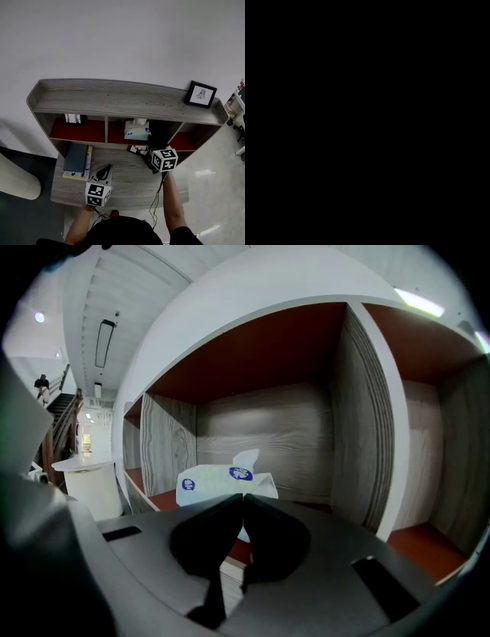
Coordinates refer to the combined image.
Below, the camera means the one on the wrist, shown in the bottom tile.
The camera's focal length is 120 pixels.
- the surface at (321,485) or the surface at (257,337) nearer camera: The surface at (257,337)
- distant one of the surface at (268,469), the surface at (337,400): The surface at (268,469)
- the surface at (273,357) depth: 0.115 meters
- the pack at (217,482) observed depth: 0.129 meters
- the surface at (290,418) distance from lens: 0.181 meters
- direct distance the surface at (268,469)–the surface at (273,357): 0.170 meters
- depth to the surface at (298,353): 0.104 meters
